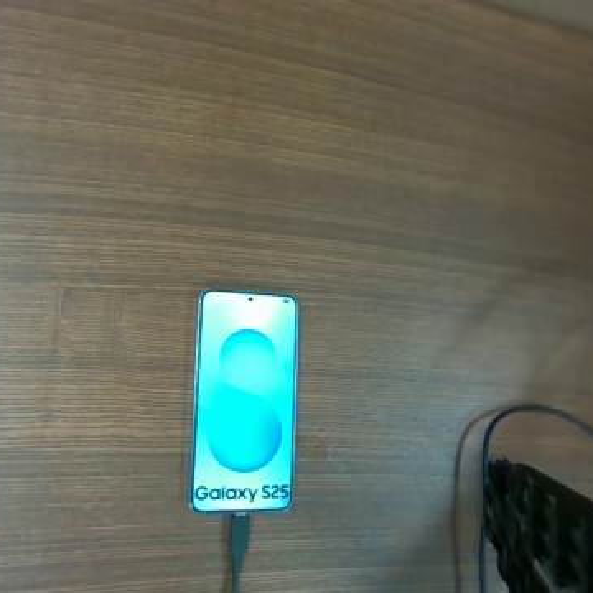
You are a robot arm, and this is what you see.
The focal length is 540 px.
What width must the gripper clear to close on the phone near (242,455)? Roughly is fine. ~0.07 m
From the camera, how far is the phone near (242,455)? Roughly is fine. ~0.36 m
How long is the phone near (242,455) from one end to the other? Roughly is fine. ~0.14 m
